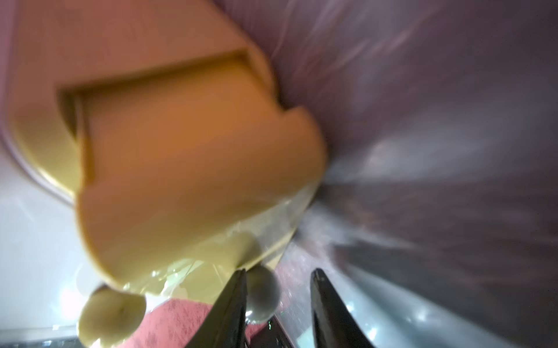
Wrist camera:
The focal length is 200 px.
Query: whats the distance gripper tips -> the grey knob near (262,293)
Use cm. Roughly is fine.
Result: 1 cm
